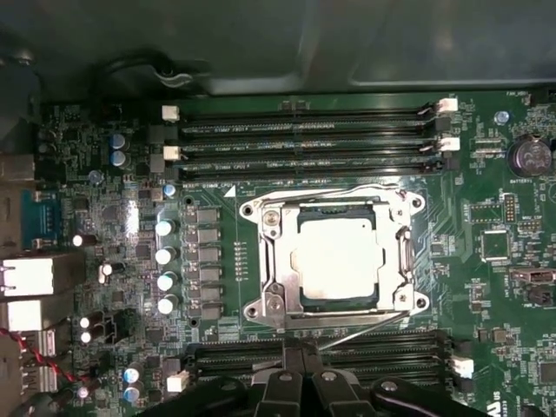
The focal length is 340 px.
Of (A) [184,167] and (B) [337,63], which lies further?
(A) [184,167]

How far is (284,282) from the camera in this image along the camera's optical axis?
0.183m

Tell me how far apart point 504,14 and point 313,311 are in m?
0.155

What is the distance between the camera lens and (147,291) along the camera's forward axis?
18.7 cm

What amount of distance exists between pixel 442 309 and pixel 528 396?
71 mm

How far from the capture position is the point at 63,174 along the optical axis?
18.6 cm

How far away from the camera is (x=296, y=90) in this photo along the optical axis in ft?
0.622

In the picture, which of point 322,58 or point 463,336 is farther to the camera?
point 463,336

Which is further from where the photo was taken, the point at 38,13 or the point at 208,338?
the point at 208,338

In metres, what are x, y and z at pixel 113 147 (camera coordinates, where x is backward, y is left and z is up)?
(-0.180, 0.087, 0.034)

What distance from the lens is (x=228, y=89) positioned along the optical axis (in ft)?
0.612

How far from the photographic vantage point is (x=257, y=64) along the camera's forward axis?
16.2 centimetres

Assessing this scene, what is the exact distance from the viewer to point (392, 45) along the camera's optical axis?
0.478 feet

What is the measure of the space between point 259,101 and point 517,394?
8.70 inches

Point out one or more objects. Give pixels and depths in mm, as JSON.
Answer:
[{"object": "closed cpu cover", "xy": [334, 202], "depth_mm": 187}]

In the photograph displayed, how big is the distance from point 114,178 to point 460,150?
0.194m

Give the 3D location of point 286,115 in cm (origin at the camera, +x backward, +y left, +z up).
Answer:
(-18.7, -0.4, 5.2)

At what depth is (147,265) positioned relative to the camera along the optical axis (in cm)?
18.7
